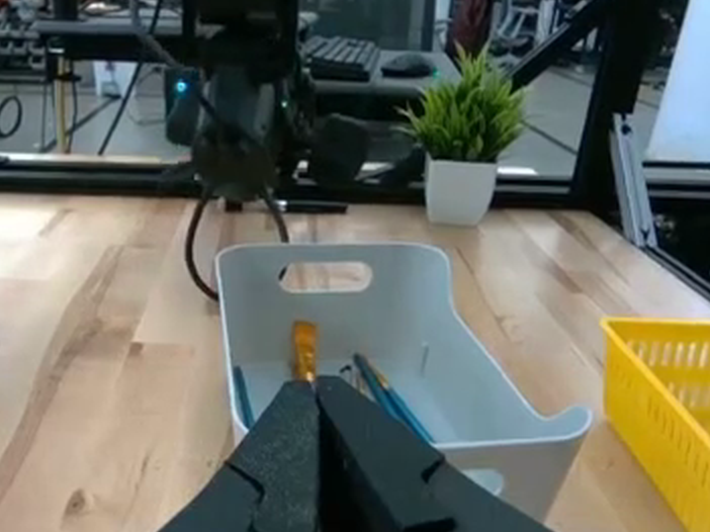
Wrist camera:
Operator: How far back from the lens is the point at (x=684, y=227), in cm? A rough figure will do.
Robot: 81 cm
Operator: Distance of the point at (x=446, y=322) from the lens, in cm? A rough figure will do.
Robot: 38 cm
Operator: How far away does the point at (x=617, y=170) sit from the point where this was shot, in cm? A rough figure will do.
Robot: 75 cm
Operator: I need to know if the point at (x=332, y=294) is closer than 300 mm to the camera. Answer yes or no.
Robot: No
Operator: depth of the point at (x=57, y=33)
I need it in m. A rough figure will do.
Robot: 1.14 m
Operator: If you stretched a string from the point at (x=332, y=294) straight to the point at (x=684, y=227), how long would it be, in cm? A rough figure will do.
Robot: 57 cm
